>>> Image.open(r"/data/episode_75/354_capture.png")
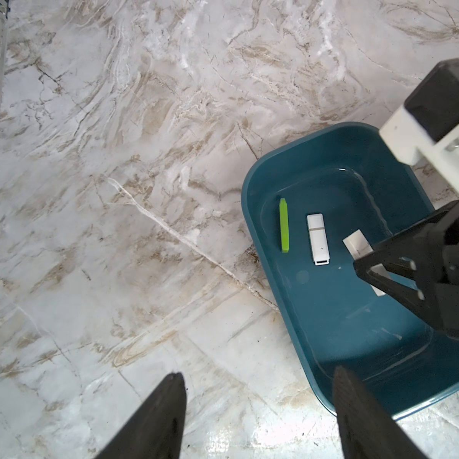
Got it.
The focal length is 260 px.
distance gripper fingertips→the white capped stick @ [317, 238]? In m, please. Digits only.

0.211

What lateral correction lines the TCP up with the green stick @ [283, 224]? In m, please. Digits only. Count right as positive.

0.025

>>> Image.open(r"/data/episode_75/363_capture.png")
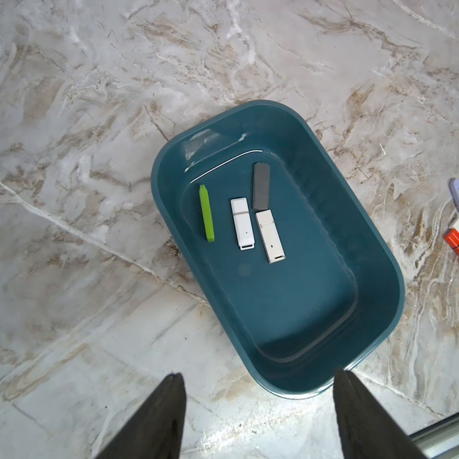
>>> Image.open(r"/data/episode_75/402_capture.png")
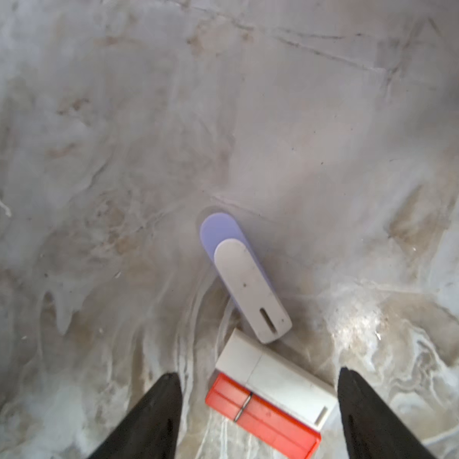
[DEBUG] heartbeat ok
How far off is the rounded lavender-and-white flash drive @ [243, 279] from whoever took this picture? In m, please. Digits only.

0.116

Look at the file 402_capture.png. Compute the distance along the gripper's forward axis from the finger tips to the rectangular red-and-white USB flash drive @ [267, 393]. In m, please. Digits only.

0.009

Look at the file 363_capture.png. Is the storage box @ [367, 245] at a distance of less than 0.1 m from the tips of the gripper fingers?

No

